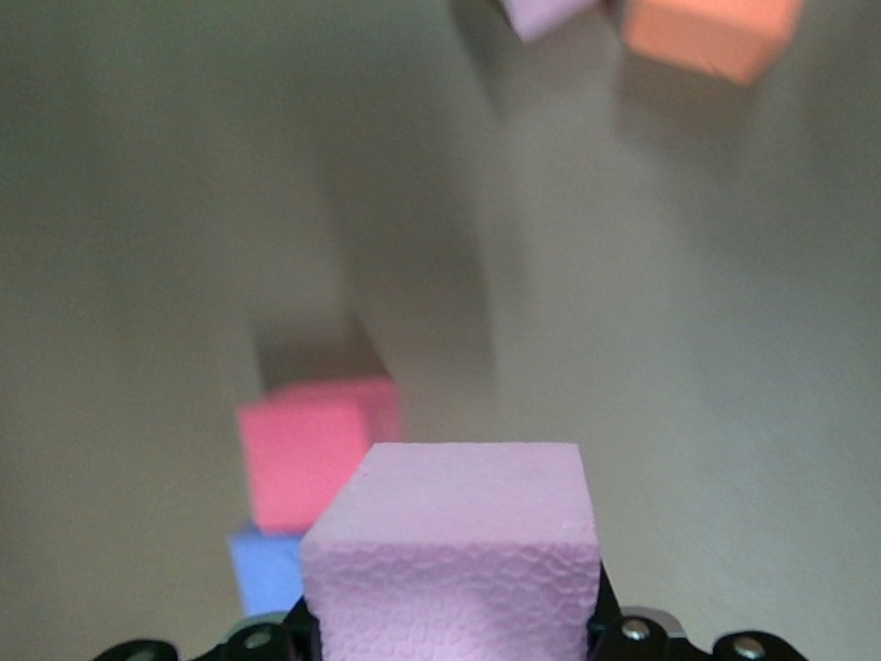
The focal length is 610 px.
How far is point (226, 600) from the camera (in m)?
0.362
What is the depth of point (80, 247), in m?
0.347
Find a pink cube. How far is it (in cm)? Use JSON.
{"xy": [308, 435], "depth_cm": 28.0}
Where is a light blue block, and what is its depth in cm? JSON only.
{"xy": [267, 561], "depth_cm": 28.8}
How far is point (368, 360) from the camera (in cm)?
33.6
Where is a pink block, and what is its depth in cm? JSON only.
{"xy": [451, 561], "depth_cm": 11.5}
